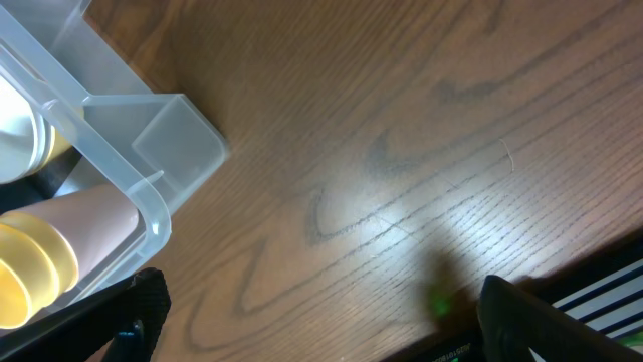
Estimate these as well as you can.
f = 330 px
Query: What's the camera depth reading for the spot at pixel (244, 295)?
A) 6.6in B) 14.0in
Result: B
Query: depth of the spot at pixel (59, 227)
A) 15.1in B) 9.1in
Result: B
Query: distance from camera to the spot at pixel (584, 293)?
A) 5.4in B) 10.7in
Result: B
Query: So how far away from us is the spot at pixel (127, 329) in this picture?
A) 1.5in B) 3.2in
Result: B
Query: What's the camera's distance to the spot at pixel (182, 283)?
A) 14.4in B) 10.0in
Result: A
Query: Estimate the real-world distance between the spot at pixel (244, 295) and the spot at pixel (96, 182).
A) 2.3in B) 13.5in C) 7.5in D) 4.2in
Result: C
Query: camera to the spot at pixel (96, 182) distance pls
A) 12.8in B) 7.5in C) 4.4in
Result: A
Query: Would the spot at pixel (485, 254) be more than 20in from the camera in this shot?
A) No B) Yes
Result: A
